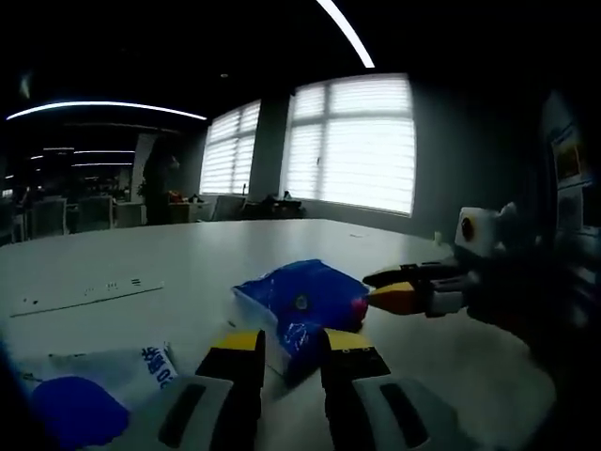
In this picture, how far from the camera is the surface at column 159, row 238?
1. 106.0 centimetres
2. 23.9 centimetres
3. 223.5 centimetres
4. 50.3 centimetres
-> 4.
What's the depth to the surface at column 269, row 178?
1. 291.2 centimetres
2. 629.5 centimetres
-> 1.
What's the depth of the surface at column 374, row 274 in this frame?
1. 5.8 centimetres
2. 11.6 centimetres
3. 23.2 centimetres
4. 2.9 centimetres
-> 3.
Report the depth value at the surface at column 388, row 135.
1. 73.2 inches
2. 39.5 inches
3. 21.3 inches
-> 1.
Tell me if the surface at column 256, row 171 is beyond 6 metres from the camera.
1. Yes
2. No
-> 2.
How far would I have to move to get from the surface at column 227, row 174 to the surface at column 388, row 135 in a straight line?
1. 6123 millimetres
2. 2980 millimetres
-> 2.
